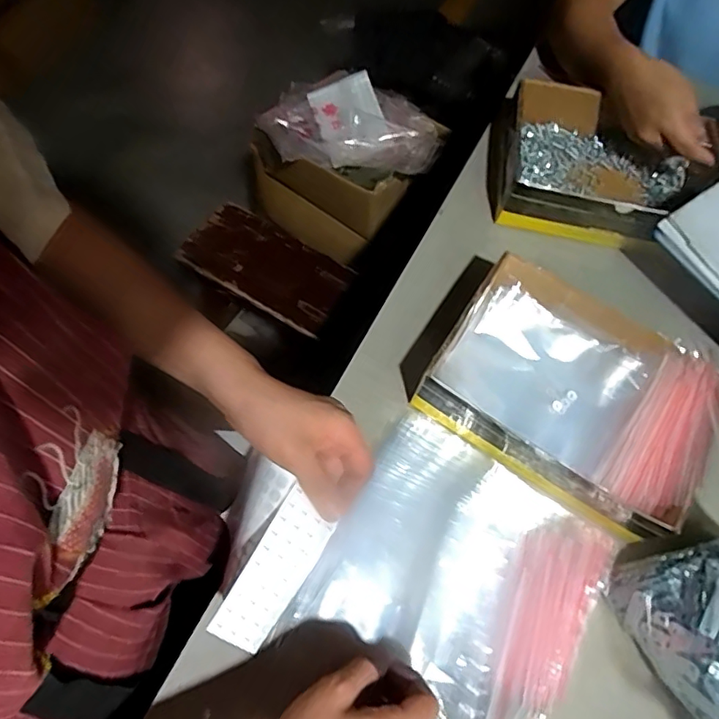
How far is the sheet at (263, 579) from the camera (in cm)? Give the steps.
Edges: (314, 508), (231, 645)
Physical span: about 11.8 cm
Span in the image = sqrt((314 - 231)^2 + (645 - 508)^2) = 160 px
Focal length: about 550 px
Depth = focal length * physical span / span in the image = 550 * 11.8 / 160 = 40.6 cm
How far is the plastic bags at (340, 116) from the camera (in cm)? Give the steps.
Edges: (264, 112), (448, 130)
Physical span: about 35.1 cm
Span in the image = sqrt((448 - 264)^2 + (130 - 112)^2) = 185 px
Depth = focal length * physical span / span in the image = 550 * 35.1 / 185 = 104.4 cm
